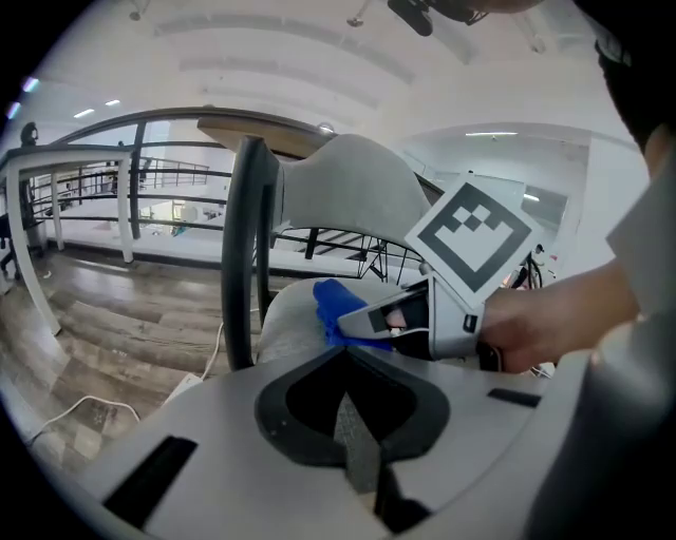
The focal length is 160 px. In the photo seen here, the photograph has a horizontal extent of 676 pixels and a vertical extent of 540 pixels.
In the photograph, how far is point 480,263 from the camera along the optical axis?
0.074 meters

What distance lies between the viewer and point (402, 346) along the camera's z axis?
14.9cm

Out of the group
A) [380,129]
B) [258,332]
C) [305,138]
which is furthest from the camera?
[380,129]

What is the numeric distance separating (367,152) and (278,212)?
0.305m

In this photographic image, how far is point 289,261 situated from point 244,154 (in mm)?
1108

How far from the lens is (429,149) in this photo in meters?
2.632

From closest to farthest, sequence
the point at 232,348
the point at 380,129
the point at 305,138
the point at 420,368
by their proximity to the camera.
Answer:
the point at 420,368
the point at 232,348
the point at 305,138
the point at 380,129

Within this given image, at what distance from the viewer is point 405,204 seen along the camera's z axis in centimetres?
42.9

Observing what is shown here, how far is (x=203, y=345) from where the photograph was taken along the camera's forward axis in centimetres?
47.5

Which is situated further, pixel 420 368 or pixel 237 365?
pixel 237 365

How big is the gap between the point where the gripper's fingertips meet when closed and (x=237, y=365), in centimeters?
11.3

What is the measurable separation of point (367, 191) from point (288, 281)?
84.8 centimetres

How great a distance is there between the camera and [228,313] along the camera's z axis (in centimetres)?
11.0

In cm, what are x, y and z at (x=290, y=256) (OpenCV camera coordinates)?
(-38.1, -9.5, 120.8)

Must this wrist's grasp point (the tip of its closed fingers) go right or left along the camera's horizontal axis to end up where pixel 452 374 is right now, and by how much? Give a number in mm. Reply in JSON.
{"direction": "right", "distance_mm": 42}

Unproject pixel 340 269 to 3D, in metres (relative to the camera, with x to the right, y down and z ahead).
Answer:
(0.004, 0.004, 1.265)

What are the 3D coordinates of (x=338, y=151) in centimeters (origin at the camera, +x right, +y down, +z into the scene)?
(-0.4, -27.7, 32.5)

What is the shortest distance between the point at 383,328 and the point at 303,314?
0.125 meters

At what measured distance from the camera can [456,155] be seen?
2416 mm

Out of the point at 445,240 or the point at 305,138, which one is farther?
the point at 305,138

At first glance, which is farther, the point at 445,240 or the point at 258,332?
the point at 258,332

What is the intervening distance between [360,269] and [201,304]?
3.526 ft

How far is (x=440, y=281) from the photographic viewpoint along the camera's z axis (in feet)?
0.289

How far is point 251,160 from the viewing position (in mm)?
89

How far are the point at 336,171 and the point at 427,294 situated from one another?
34.0cm

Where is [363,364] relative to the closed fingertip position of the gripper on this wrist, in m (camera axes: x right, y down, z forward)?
(0.005, 0.000, -0.029)

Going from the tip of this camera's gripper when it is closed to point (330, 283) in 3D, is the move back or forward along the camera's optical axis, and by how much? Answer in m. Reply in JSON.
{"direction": "forward", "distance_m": 0.094}
